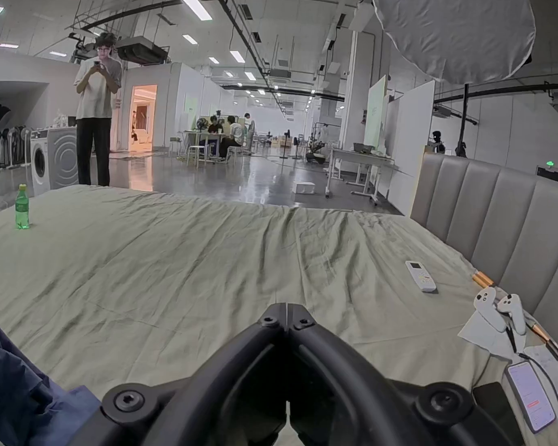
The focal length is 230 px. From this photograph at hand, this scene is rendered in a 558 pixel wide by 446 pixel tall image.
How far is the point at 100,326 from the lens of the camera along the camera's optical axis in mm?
291

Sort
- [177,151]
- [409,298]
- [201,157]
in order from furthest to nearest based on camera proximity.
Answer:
1. [177,151]
2. [201,157]
3. [409,298]

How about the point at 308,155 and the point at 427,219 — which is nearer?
the point at 427,219

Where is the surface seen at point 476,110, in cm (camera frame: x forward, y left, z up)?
(570.6, -733.7, 409.1)

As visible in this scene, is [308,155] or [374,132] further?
[308,155]

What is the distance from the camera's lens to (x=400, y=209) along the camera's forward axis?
2.821 m

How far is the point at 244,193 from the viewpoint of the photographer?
10.641ft

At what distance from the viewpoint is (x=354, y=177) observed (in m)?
5.098

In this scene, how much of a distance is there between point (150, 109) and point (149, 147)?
1277 mm

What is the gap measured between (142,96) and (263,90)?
411.2 cm

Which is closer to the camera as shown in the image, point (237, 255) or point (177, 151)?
point (237, 255)

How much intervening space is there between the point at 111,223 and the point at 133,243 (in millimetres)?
193

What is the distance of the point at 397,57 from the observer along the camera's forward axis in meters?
4.755

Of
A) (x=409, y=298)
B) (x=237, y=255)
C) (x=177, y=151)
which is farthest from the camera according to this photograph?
(x=177, y=151)

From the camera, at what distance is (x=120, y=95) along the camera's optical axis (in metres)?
5.737

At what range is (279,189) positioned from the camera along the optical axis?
3615 mm

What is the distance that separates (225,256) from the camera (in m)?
0.575

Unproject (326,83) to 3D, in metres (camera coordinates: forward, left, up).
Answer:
(6.386, -1.524, 4.497)

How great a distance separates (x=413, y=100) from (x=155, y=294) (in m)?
3.446

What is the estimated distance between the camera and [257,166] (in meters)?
5.380

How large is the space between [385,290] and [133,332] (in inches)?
20.48

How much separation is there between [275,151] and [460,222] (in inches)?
261.48

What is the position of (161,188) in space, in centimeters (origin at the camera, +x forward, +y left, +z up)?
(312.6, 176.0, 48.8)
